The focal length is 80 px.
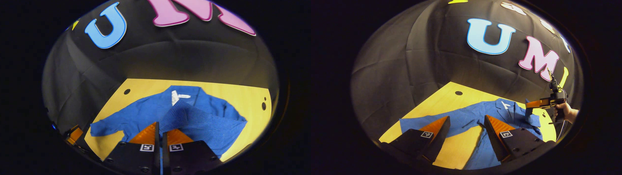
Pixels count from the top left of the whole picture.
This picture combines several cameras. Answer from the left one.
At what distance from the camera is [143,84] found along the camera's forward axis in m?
0.530

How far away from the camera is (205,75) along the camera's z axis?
0.315 m

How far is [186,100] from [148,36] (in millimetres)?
350

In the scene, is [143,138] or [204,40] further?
[204,40]

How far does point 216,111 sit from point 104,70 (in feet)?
2.698

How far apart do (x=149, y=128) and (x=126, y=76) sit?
581 mm

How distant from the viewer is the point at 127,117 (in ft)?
1.182

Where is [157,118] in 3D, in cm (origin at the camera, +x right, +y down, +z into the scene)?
(0.8, 14.8, 31.5)

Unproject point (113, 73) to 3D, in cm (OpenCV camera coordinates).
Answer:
(-36.6, -13.4, 62.0)

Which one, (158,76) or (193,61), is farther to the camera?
(158,76)

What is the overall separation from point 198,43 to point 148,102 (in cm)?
37.4

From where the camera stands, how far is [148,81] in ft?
1.755

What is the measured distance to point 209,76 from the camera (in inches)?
12.02

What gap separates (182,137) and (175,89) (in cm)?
33.9

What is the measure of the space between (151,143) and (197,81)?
15.77 inches

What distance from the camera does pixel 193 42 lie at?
20.6 cm

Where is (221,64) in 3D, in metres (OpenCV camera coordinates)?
(0.257, -0.102, 0.223)

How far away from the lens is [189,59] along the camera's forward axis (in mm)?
280

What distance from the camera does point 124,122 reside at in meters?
0.343

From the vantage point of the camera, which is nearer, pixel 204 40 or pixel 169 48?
pixel 204 40

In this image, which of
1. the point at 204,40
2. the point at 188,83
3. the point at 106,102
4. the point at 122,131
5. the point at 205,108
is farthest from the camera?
the point at 106,102

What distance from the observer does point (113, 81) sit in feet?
2.352

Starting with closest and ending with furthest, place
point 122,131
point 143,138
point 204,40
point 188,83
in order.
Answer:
point 143,138 → point 204,40 → point 122,131 → point 188,83
